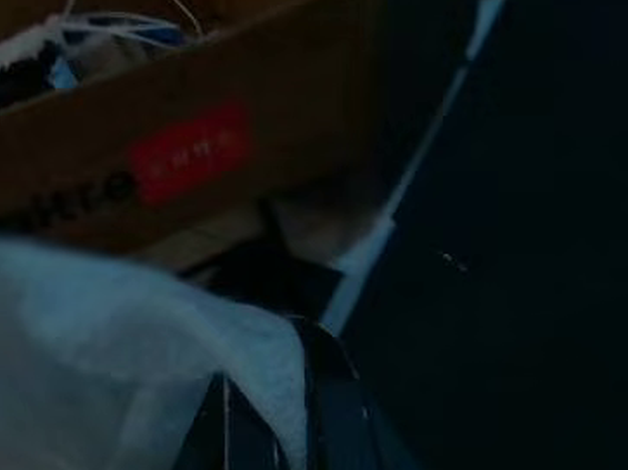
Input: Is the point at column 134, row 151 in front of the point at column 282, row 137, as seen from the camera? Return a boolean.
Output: True
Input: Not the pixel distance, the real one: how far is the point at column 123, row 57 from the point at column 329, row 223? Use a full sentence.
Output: A string stretched from the point at column 123, row 57 to the point at column 329, row 223 would measure 59.6 cm.
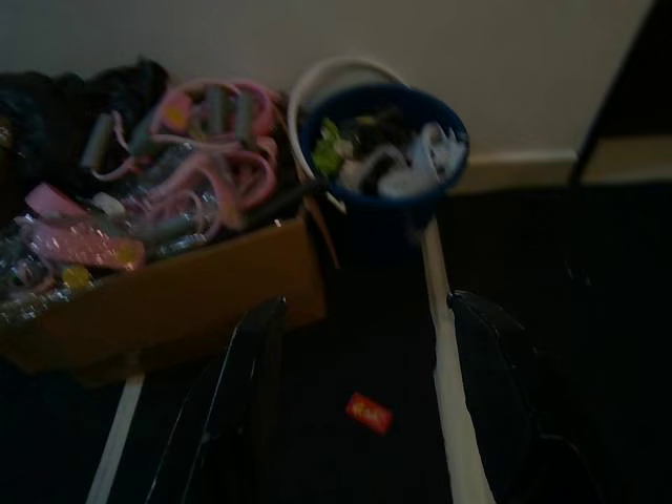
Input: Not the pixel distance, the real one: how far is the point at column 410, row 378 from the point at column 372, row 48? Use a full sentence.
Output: A string stretched from the point at column 410, row 378 to the point at column 372, row 48 would measure 63.4 cm.
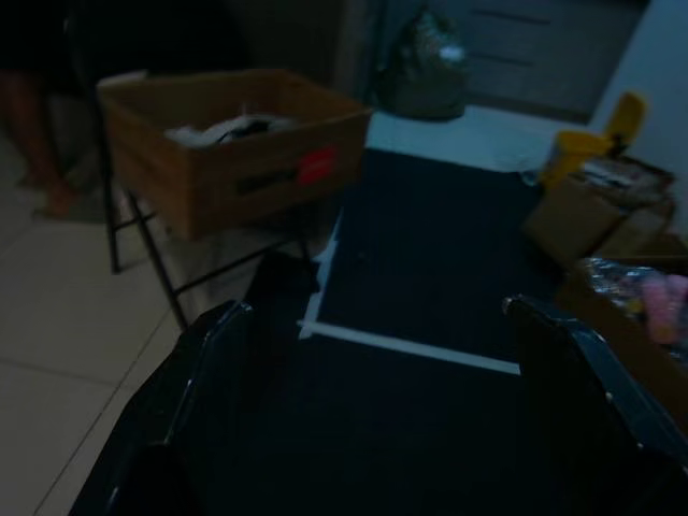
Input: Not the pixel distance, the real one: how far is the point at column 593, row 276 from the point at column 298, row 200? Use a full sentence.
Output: A string stretched from the point at column 593, row 276 to the point at column 298, row 200 would measure 66.9 cm.
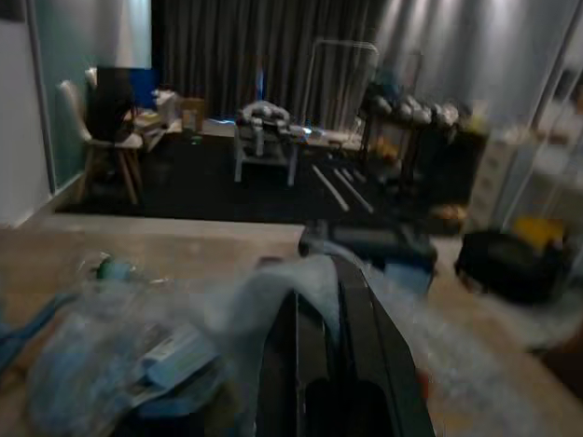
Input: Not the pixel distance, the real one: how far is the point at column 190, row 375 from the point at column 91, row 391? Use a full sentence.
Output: A string stretched from the point at column 190, row 375 to the point at column 91, row 391 would measure 7.4 cm.
